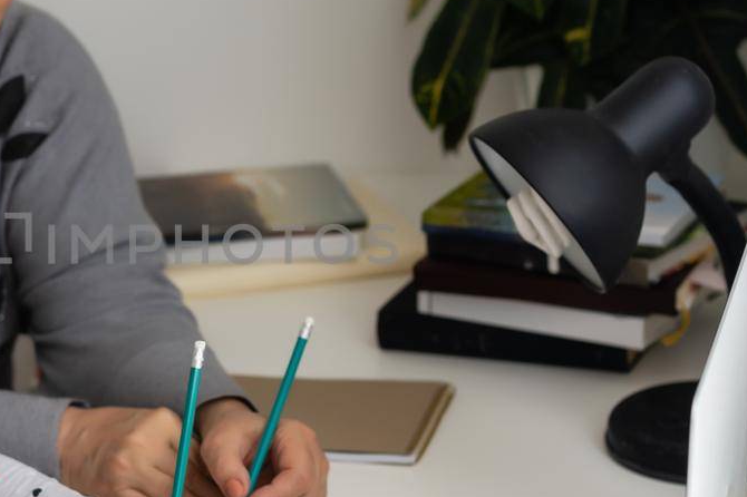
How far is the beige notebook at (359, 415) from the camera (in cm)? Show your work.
Endpoints: (236, 382), (455, 390)
True size ≈ 19.6 cm
Size in pixels = sqrt((455 - 236)^2 + (390 - 382)^2) = 219 px
Focal length ≈ 1690 px
Depth = focal length * true size / size in pixels = 1690 * 19.6 / 219 = 151.3 cm
